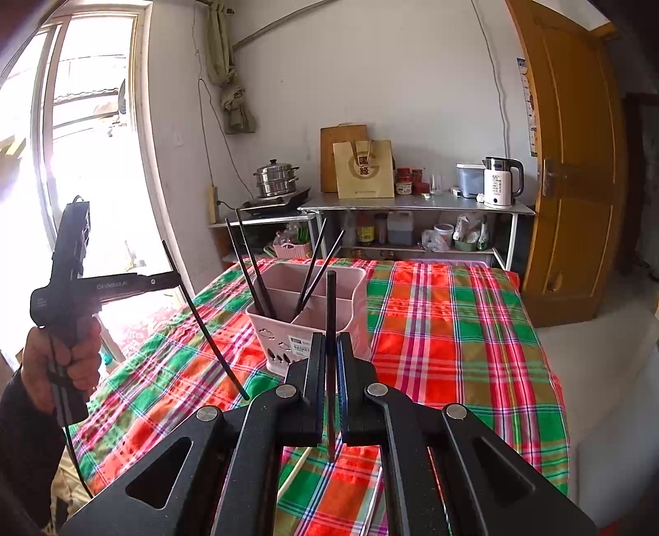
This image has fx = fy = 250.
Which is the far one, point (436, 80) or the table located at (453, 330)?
point (436, 80)
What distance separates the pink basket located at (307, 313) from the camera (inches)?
approximately 13.2 inches
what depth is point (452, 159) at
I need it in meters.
approximately 1.297 meters
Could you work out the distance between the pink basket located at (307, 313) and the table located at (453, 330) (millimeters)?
approximately 250 millimeters
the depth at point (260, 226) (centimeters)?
approximately 158.7 centimeters
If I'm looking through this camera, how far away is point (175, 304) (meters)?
approximately 1.866 meters
